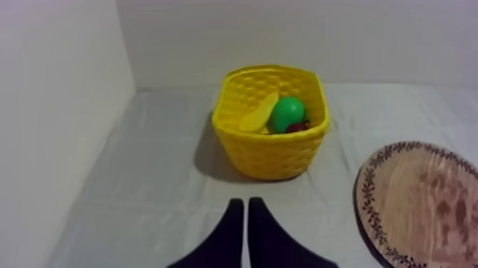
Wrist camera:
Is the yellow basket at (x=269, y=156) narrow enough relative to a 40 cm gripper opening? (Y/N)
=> Y.
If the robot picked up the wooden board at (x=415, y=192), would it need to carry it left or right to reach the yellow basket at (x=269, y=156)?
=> Left.
